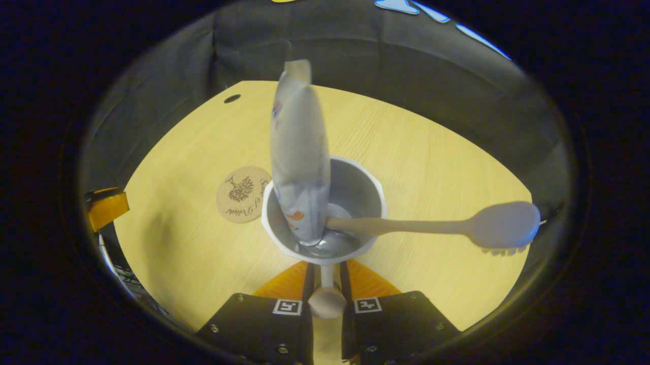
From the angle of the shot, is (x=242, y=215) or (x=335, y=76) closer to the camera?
(x=242, y=215)

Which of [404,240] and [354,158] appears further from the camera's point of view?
[354,158]

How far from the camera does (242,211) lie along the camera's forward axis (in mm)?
200

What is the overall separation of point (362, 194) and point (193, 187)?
11.09 inches

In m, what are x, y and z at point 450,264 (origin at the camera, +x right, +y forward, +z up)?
(0.177, 0.155, -0.126)

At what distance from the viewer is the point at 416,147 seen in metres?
0.27

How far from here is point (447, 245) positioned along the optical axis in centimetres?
17.1

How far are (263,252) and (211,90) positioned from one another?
0.97m

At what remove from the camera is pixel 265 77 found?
458 millimetres

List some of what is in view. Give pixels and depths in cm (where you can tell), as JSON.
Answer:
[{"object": "grey toothpaste tube", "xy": [299, 151]}, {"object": "white faceted cup", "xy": [325, 203]}, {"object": "round cork coaster", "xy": [244, 194], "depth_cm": 21.2}]

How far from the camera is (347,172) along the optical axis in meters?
0.13

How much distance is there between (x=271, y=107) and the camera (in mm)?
328

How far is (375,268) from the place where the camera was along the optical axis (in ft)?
0.54

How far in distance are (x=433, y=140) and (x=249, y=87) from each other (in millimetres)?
579

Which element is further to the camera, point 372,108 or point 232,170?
point 372,108

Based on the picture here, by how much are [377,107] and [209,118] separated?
44.2 centimetres

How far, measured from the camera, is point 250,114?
1.044ft

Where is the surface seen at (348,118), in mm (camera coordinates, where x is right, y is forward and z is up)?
(47, 307, 158)
